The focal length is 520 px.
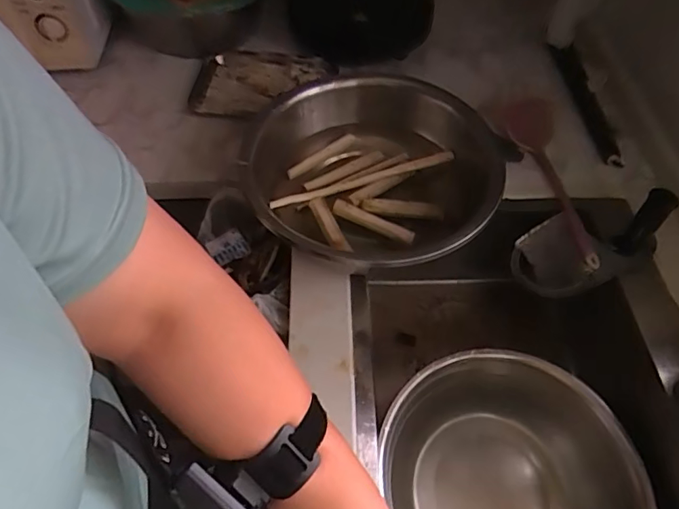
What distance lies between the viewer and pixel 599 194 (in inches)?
30.28

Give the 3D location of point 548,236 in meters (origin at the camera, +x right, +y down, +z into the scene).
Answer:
(0.309, -0.027, 0.754)

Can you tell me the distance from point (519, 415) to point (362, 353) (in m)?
0.253

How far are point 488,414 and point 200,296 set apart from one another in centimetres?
56.7

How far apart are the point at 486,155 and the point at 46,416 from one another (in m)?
0.672

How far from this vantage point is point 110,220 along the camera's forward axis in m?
0.254

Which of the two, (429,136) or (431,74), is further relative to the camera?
(431,74)

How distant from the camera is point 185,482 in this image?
33.1 centimetres

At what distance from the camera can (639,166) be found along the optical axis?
791 mm

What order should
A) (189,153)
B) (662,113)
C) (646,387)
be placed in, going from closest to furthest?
1. (646,387)
2. (189,153)
3. (662,113)

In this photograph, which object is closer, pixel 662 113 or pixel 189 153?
pixel 189 153

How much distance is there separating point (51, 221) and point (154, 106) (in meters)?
0.753

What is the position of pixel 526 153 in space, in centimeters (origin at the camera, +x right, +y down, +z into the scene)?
(29.0, -15.7, 78.9)

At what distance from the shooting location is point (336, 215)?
0.717 metres

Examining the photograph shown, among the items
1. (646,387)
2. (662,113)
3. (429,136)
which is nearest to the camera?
(646,387)

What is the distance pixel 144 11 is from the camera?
90.0cm

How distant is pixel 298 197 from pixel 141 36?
514mm

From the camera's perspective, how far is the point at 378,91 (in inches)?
30.03

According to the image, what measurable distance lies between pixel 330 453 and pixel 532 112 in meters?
0.721

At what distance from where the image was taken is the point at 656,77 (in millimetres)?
916

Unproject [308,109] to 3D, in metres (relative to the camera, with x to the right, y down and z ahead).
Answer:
(-0.045, -0.212, 0.747)

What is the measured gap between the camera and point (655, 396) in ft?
2.153

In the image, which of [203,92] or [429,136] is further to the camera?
[203,92]
